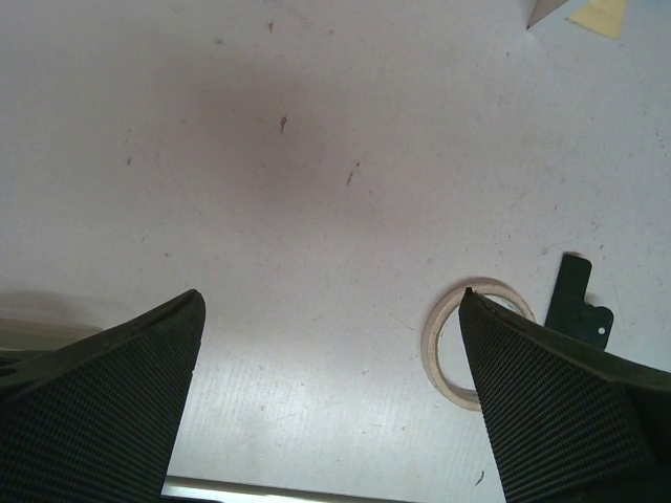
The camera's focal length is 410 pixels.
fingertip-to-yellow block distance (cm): 33.9
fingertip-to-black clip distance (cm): 24.8
